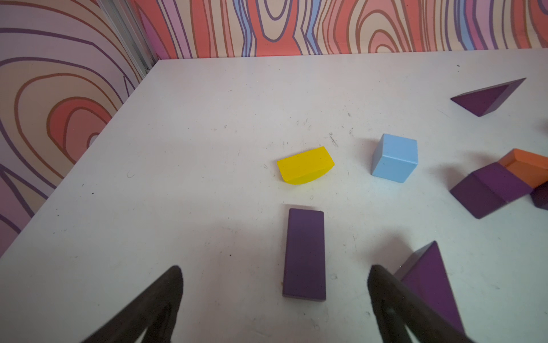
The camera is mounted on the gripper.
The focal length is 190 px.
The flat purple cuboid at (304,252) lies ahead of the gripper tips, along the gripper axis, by 4.0 cm.
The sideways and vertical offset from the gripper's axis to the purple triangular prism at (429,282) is 9.5 cm to the right and 2.3 cm down.
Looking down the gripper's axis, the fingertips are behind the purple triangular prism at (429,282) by 1.3 cm.
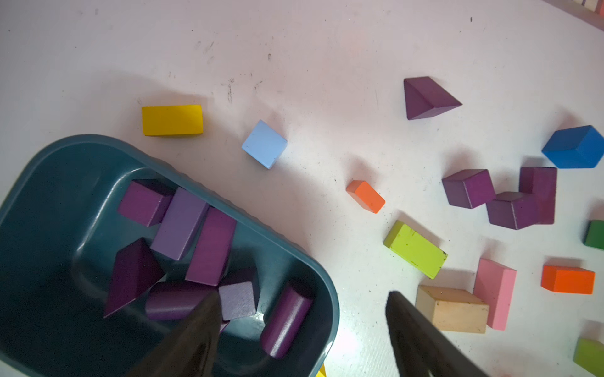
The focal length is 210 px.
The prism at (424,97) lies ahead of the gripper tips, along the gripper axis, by 15.2 cm.
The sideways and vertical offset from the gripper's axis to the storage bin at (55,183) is 18.0 cm to the left and 2.0 cm up.
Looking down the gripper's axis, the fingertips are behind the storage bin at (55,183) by 7.5 cm.
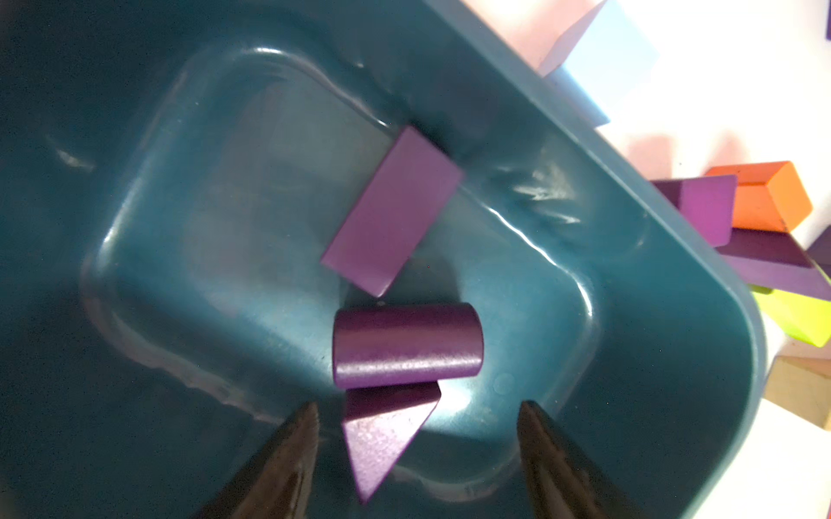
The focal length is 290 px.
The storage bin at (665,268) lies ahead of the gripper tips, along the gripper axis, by 2.3 cm.
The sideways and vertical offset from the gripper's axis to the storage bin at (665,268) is 8.4 cm to the right and 4.0 cm up.
